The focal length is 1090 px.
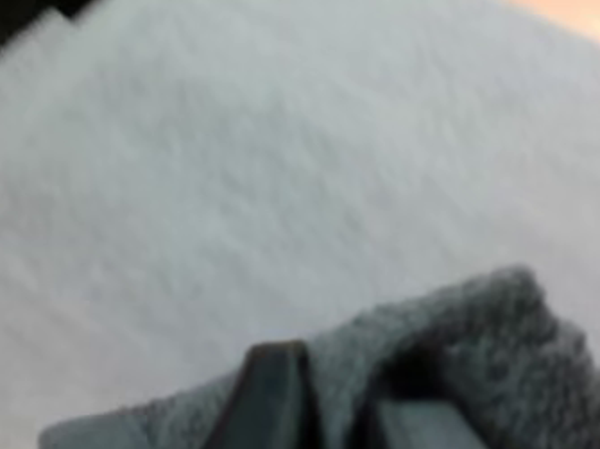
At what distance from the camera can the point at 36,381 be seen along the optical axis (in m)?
0.579

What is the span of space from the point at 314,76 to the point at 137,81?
0.381ft

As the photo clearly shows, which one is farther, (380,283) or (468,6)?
(468,6)

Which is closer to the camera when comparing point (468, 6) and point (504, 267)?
point (504, 267)

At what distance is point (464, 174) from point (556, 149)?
55 millimetres

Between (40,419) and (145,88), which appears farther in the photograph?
(145,88)

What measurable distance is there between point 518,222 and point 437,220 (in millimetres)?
44

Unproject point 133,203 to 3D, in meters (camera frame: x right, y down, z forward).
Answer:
(-0.099, -0.013, 0.643)

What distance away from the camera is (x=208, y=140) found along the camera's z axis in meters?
0.665

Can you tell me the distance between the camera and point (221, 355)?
0.577 metres

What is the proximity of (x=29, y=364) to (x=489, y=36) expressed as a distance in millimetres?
344

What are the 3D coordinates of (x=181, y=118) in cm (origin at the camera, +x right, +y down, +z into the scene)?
(-7.4, -6.6, 67.8)

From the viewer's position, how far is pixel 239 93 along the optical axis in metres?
0.685

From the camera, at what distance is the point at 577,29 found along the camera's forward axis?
68.7 cm

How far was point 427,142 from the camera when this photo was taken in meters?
0.646

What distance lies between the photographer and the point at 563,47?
2.226 feet

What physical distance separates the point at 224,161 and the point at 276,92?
62 mm

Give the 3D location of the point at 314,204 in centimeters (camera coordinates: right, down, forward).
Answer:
(0.8, -1.1, 62.8)

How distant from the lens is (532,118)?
64.7cm

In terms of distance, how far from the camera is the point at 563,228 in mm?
600

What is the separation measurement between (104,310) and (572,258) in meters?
0.254
